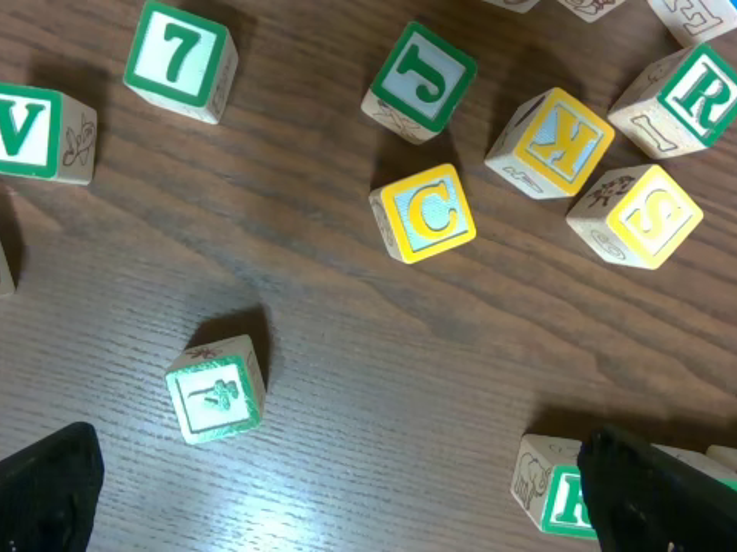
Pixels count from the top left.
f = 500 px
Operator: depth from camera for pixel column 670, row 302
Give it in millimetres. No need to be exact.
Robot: 237 mm.
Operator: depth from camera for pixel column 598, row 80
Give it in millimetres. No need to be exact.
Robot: 221 mm.
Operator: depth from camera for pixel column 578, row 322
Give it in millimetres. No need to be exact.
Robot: 232 mm.
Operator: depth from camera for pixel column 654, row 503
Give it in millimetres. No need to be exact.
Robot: 77 mm.
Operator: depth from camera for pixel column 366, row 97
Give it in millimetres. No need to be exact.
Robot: 192 mm.
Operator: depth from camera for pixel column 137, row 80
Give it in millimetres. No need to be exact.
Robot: 167 mm.
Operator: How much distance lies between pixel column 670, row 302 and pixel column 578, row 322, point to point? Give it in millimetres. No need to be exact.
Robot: 45 mm.
